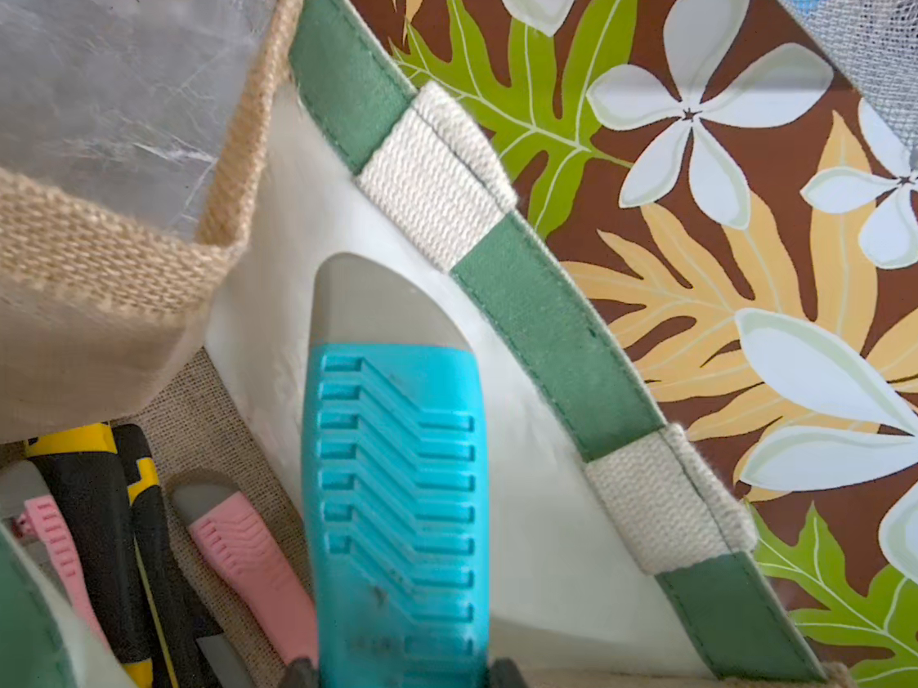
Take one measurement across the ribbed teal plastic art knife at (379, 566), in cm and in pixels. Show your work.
Actual size ≈ 2.8 cm
Opposite edges: (313, 567), (487, 565)
Size in pixels = √((487 - 313)² + (567 - 565)²) = 174 px
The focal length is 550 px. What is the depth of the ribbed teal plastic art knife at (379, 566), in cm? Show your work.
Depth = focal length × actual size / size in pixels = 550 × 2.8 / 174 = 8.9 cm
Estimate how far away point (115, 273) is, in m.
0.113
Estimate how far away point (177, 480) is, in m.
0.300
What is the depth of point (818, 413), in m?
0.421
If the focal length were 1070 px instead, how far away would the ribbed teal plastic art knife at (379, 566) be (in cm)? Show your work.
Depth = focal length × actual size / size in pixels = 1070 × 2.8 / 174 = 17.2 cm
